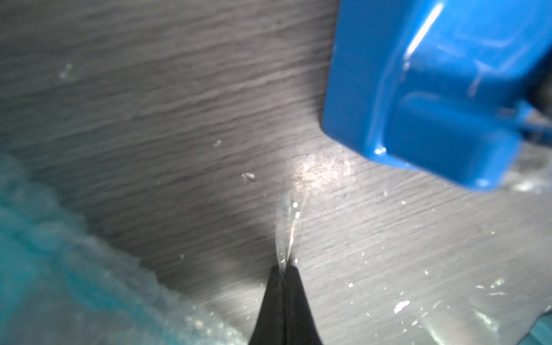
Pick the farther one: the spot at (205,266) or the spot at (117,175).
the spot at (205,266)
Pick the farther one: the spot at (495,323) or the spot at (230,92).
the spot at (495,323)
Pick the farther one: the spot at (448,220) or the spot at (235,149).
the spot at (448,220)
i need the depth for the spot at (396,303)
roughly 12.9cm
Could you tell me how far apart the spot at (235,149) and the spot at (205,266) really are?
roughly 4.7cm
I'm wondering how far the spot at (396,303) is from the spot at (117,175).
roughly 15.5cm
